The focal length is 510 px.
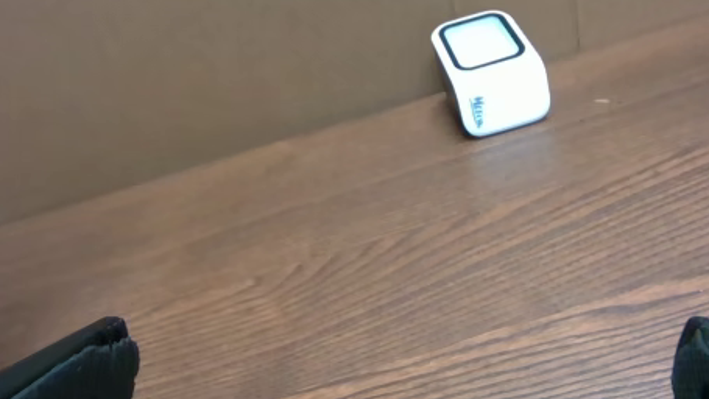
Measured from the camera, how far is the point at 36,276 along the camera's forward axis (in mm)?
519

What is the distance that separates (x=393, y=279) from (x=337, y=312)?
0.150 ft

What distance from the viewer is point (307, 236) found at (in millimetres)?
441

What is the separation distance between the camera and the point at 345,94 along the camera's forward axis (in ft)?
2.057

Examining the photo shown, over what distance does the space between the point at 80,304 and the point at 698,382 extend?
0.482m

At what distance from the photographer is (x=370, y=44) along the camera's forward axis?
0.595 m

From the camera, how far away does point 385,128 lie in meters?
0.578

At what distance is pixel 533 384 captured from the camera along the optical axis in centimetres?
26.7

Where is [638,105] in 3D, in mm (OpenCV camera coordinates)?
(272, -90, 463)

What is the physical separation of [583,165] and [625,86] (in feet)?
0.504

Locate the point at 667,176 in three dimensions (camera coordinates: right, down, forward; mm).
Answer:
(237, -17, 368)

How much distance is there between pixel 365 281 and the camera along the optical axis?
37.2 cm

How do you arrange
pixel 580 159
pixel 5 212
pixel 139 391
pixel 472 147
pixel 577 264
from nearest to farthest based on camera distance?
pixel 577 264 < pixel 139 391 < pixel 580 159 < pixel 472 147 < pixel 5 212

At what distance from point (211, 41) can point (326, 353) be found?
1.347ft

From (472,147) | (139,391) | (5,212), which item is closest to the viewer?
(139,391)

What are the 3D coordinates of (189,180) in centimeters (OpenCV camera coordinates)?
(-19.4, -2.4, 61.0)

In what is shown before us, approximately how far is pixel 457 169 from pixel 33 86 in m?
0.512

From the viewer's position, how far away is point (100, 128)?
64.4cm

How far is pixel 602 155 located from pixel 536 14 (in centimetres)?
25.0

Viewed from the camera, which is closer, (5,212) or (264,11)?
(264,11)

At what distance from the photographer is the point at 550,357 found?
0.905 feet

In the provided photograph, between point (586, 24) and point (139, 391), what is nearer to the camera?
point (139, 391)

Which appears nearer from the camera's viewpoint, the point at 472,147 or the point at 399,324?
the point at 399,324
